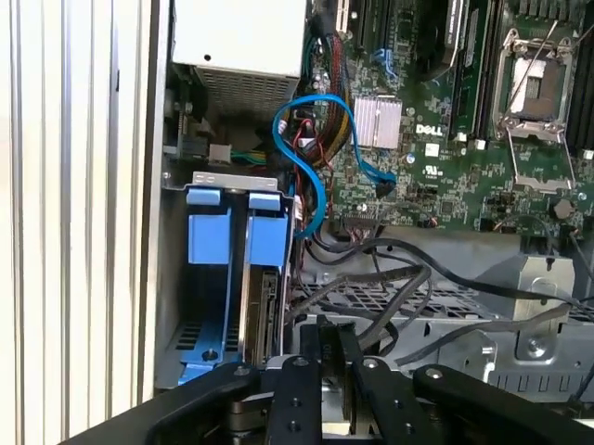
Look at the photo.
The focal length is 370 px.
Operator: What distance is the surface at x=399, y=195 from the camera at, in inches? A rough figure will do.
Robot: Roughly 14 inches.
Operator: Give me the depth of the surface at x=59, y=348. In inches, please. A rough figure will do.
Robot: Roughly 13 inches.
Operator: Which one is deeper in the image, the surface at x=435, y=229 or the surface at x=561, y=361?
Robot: The surface at x=435, y=229.
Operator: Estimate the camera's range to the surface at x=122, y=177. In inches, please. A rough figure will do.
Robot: Roughly 13 inches.
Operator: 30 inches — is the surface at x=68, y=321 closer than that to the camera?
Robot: Yes.
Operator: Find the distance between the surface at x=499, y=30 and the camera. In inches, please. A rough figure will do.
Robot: Roughly 13 inches.
